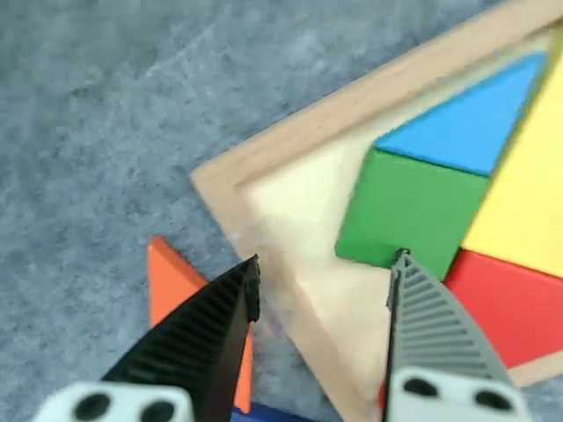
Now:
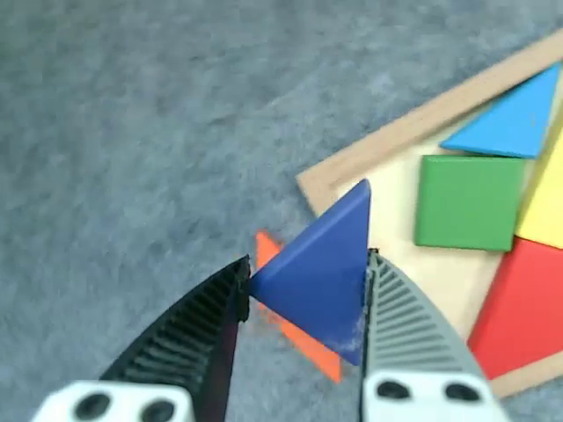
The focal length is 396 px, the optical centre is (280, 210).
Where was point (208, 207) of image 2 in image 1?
[79, 208]
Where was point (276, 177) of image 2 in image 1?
[167, 171]
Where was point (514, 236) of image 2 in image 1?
[459, 248]
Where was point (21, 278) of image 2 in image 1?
out of view
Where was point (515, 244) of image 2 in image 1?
[460, 258]
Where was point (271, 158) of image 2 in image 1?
[159, 145]
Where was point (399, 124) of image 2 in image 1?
[326, 107]
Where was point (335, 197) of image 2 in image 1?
[242, 200]
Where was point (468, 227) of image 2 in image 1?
[408, 240]
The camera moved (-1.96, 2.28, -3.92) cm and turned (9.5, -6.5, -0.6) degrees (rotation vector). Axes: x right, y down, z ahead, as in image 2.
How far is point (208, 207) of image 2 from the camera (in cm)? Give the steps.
In image 1: (79, 208)
Lens distortion: small
Corrected for the turn = (79, 208) rotated by (-9.5, 6.5, 0.6) degrees = (130, 271)
Shift in x = 130 - 208 = -78 px
Pixels from centre = 130 - 280 = -150 px
Depth = (focal length * move right - pixels from centre * move ahead) / shift = (396 * (-1.96) - (-150) * (-3.92)) / (-78) = (-776.16 - 588) / (-78) = -1364.16 / (-78) = 17.5 cm
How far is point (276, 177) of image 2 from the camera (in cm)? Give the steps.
In image 1: (167, 171)
Lens distortion: small
Corrected for the turn = (167, 171) rotated by (-9.5, 6.5, 0.6) degrees = (215, 236)
Shift in x = 215 - 276 = -61 px
Pixels from centre = 215 - 280 = -65 px
Depth = (focal length * move right - pixels from centre * move ahead) / shift = (396 * (-1.96) - (-65) * (-3.92)) / (-61) = (-776.16 - 254.8) / (-61) = -1030.96 / (-61) = 16.9 cm
